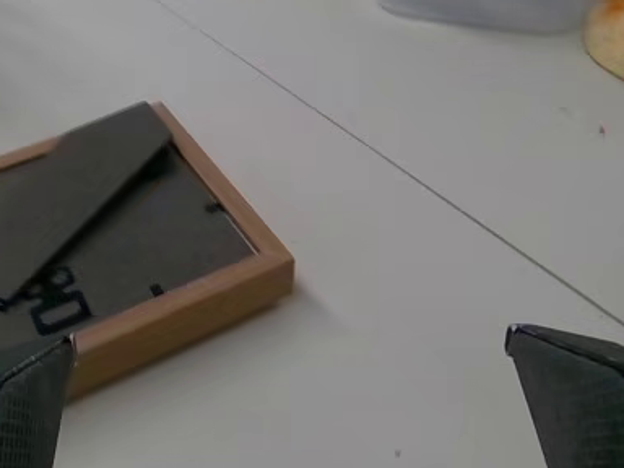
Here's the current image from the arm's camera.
1. whats closer to the camera the point at (44, 355) or the point at (317, 158)
The point at (44, 355).
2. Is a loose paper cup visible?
No.
